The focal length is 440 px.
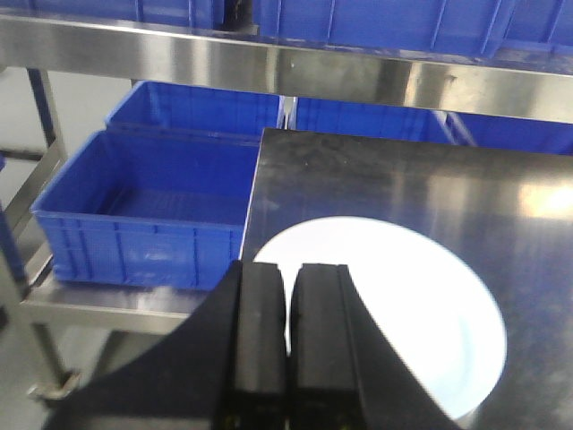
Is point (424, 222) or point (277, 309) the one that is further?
point (424, 222)

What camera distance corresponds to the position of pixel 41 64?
0.542m

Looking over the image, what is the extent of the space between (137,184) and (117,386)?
1.138 m

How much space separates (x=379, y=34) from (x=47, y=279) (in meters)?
0.762

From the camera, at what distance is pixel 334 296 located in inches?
3.87

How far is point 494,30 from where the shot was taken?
533 millimetres

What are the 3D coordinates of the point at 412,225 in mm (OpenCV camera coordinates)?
(134, 31, 430)

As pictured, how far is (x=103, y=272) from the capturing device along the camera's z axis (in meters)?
0.874

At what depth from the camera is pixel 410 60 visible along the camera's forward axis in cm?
51.9

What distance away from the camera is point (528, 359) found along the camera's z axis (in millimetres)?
311

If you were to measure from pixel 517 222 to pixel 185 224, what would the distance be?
0.526 metres

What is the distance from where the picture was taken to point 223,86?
549 mm

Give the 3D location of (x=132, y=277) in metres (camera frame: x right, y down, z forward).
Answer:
(-0.279, 0.165, 0.879)

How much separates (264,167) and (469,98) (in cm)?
26.4

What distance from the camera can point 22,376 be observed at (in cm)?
115.9

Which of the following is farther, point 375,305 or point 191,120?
point 191,120

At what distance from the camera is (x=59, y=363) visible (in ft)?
3.337

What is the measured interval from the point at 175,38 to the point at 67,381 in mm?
908

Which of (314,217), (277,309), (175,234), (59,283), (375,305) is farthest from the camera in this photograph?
(59,283)

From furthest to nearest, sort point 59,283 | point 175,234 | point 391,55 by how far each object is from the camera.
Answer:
point 59,283 > point 175,234 > point 391,55

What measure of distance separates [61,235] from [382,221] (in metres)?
0.628

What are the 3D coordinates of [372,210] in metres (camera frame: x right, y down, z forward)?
(0.098, 0.017, 0.444)

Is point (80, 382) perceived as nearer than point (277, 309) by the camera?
No
